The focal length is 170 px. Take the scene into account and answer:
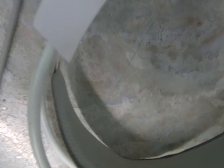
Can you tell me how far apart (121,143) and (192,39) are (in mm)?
95

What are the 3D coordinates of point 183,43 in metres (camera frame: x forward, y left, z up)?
(0.143, -0.052, 0.027)

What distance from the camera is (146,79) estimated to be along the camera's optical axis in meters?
0.14

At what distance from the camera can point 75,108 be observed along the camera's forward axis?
12.9 centimetres

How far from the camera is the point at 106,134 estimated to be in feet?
0.47

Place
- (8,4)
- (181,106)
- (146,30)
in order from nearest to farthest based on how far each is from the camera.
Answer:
(8,4) → (146,30) → (181,106)

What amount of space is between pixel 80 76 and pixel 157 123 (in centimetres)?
7.9

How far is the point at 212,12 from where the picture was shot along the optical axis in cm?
14.4

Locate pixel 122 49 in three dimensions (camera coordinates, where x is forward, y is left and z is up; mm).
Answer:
(130, -7, 22)

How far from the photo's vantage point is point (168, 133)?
0.16m

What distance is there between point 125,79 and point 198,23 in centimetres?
6.4

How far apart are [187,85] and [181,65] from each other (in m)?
0.02

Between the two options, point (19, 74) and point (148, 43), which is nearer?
point (19, 74)

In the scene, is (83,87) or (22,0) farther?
(83,87)

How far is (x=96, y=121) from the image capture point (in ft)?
0.45

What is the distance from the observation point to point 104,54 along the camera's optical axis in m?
0.13

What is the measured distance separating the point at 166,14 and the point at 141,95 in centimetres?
5.6

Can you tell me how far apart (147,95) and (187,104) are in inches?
1.52

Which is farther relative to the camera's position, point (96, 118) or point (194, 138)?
point (194, 138)

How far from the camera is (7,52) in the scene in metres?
0.11

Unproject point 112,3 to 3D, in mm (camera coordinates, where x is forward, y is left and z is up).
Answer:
(122, 1, 48)

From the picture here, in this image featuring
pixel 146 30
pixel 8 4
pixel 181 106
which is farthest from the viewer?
pixel 181 106

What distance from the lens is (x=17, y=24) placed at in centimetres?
10.7
